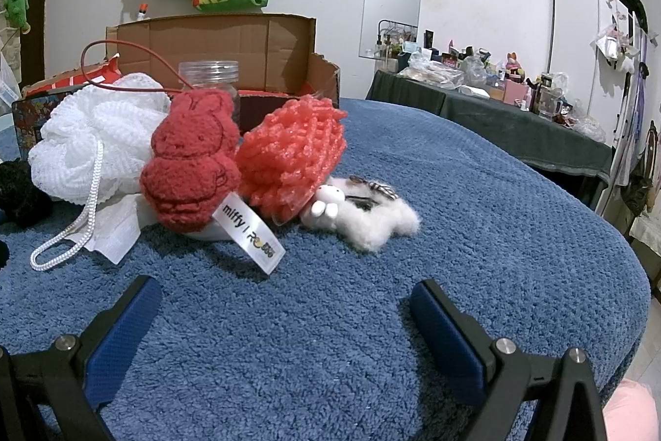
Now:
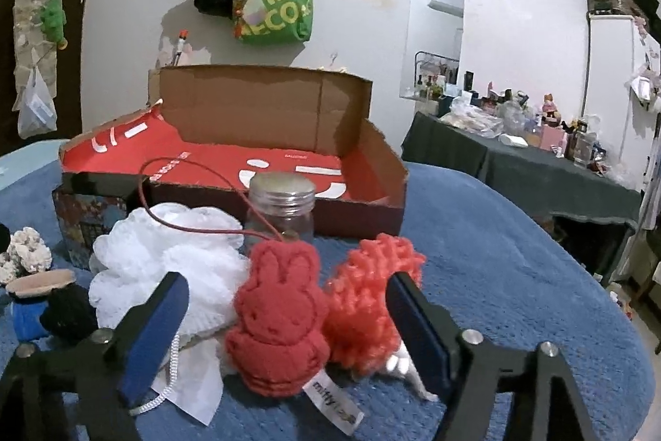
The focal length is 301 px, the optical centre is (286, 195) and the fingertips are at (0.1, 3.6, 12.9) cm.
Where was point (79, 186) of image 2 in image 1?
[36, 96]
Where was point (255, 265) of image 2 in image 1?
[172, 106]
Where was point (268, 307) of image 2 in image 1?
[176, 128]
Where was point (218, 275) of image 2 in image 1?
[141, 123]
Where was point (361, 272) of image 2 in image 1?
[277, 117]
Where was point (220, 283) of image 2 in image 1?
[143, 128]
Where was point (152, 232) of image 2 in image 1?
[89, 97]
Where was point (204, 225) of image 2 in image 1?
[133, 85]
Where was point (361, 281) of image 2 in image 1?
[275, 121]
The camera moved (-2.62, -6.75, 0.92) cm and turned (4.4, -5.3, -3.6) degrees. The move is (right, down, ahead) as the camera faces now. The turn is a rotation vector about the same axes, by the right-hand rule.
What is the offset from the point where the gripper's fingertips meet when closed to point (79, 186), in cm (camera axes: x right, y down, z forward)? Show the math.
Match in image 1: (36, 96)
Lens distortion: too large to triangulate
Depth by eye ≈ 17.4 cm
Right of the camera ≈ -14.4 cm
Down from the camera ≈ -0.6 cm
Offset = (right, down, depth) - fingertips = (-14.4, -0.6, 17.4) - (0.1, 3.6, 12.9) = (-14.5, -4.2, 4.5) cm
Between the fingers? no
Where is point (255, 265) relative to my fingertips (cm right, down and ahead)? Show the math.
Match in image 1: (172, 106)
Lens distortion: small
Without the rotation = (172, 106) rotated by (-4.4, 5.3, 3.6) degrees = (209, 127)
Shift in y = 127 - 265 = -138 px
Pixels from centre = 127 - 195 = -68 px
Depth = (focal length × move down - pixels from centre × move ahead) / shift = (301 × (-6.75) - (-68) × 0.92) / (-138) = (-2031.75 - (-62.56)) / (-138) = -1969.19 / (-138) = 14.3 cm
Right of the camera = (x - centre x) × depth / focal length = (255 - 286) × 14.3 / 301 = -1.5 cm
Down from the camera = (y - centre y) × depth / focal length = (265 - 195) × 14.3 / 301 = 3.3 cm
Offset = (right, down, depth) - fingertips = (-1.5, 3.3, 14.3) - (0.1, 3.6, 12.9) = (-1.6, -0.3, 1.4) cm
Between the fingers? maybe
